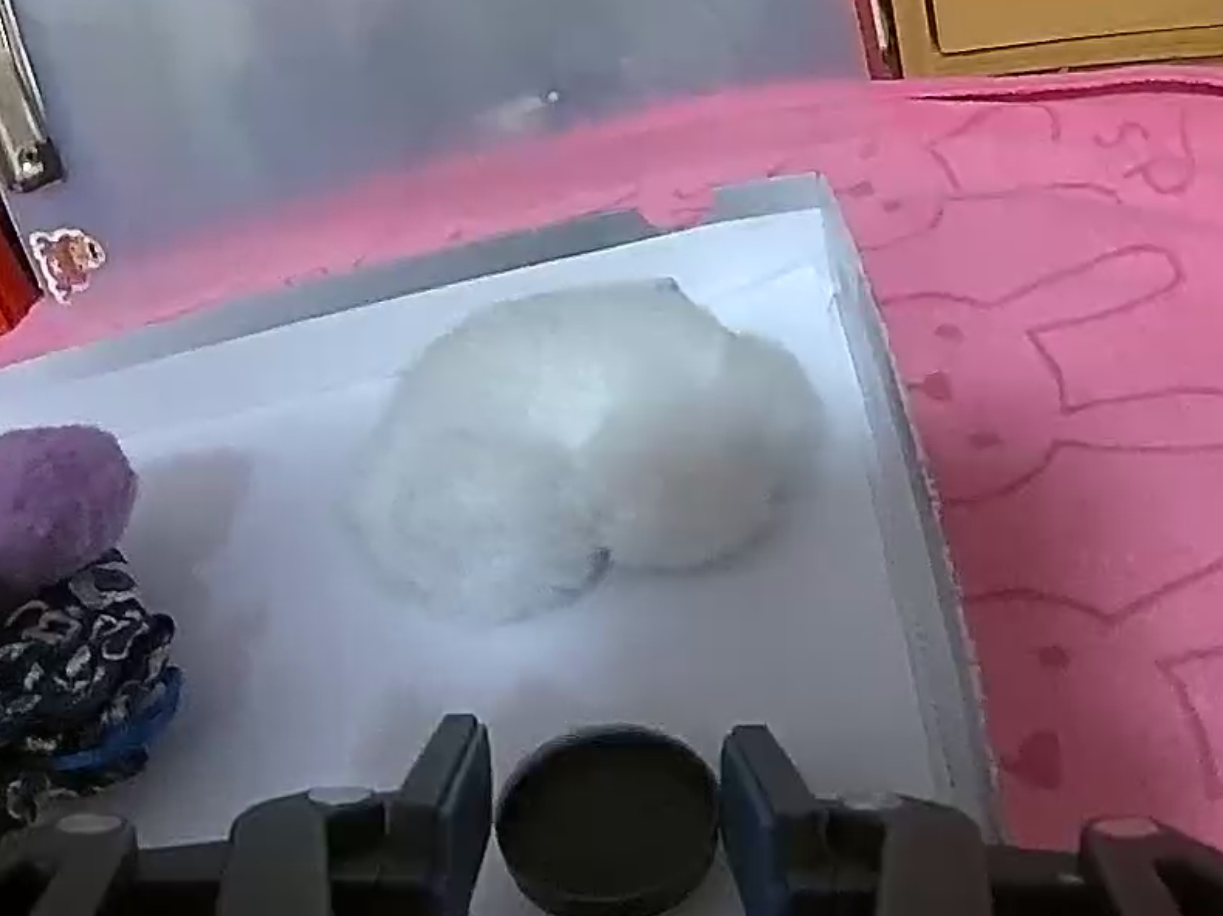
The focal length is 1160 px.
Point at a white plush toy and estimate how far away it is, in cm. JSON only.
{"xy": [568, 438], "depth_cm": 21.3}
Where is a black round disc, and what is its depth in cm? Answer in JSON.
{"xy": [612, 822], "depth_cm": 15.1}
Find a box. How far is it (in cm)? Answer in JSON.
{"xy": [242, 410], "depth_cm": 30.9}
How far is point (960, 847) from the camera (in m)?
0.087
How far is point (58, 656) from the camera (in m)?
0.199
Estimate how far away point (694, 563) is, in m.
0.220
